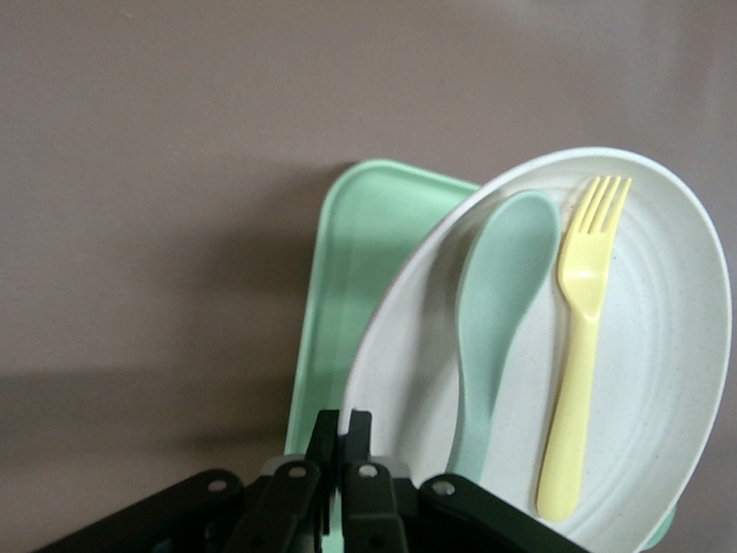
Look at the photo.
Query: How much distance lies between the plate seen at (664,384) and the yellow fork seen at (581,337), point to point?
Result: 6.2 centimeters.
Query: Depth reading at pixel (640,372)?
Result: 23.2 centimeters.
Query: I'd like the distance from the camera to the yellow fork seen at (581,337).
Result: 21.1 centimeters.
Query: Which would the camera see as farther away: the grey-green spoon seen at (499,301) or pixel (184,512)?
Result: The grey-green spoon seen at (499,301).
Query: Relative to the camera, is pixel (110,241) nearer than the plate seen at (664,384)? (Y/N)
Result: Y.
Query: Tell me the distance between the camera and pixel (709,23).
Result: 36.1 centimeters.
Query: Could you estimate how far pixel (145,215) is from the camera?
Result: 20.1 centimeters.
